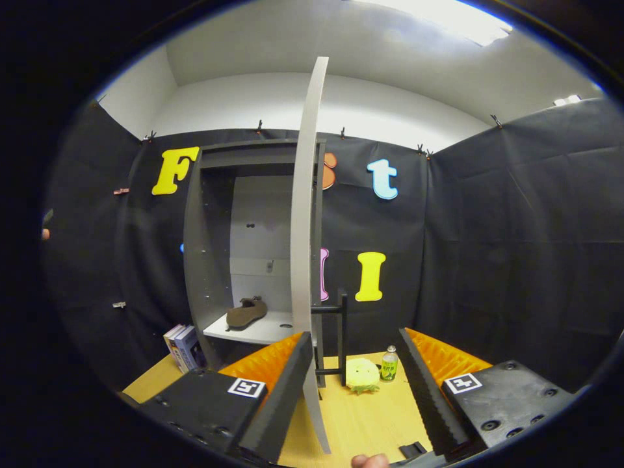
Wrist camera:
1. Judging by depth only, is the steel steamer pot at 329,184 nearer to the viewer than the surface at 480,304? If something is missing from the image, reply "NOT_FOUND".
NOT_FOUND
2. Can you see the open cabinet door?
Yes.
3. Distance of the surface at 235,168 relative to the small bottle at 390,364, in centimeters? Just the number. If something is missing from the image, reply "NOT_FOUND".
84.1
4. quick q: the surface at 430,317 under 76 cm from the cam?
No.
